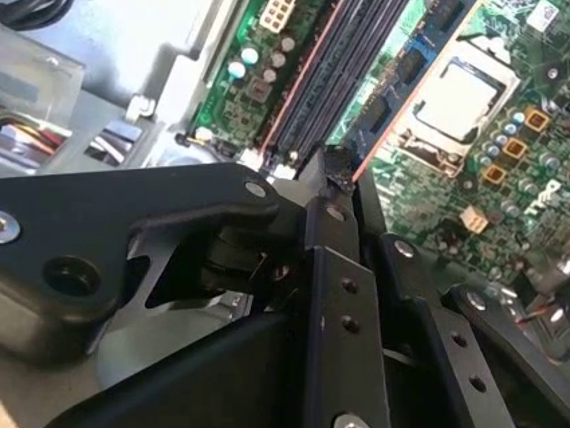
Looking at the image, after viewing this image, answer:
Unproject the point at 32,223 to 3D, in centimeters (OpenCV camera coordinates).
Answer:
(-3.5, 0.1, 7.5)

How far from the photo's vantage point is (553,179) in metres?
0.303

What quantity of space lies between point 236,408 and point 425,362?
0.116ft

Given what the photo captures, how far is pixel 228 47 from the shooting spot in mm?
272

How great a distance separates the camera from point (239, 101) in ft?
0.932

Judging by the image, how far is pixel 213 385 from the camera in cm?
7.1

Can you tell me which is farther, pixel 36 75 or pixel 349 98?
pixel 349 98

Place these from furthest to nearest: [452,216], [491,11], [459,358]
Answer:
[452,216], [491,11], [459,358]

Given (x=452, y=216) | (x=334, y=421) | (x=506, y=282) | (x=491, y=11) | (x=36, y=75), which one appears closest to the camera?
(x=334, y=421)

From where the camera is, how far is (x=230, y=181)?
111mm

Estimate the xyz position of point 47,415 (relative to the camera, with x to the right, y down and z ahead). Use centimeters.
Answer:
(-2.8, 2.4, 6.5)

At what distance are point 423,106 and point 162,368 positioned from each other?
237 mm

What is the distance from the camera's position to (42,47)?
0.752 feet

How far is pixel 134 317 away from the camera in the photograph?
9.6 centimetres

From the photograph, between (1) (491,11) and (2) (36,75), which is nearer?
(2) (36,75)

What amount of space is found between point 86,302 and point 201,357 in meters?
0.017

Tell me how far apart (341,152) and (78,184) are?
8.7cm

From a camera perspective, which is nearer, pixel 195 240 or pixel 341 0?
pixel 195 240

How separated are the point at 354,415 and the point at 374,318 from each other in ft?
0.077

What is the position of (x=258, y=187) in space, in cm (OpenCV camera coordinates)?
(-0.6, -0.6, 11.5)

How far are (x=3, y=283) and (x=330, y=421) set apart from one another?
1.68 inches

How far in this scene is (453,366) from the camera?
8.2 cm

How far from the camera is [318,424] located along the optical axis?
6.2 centimetres
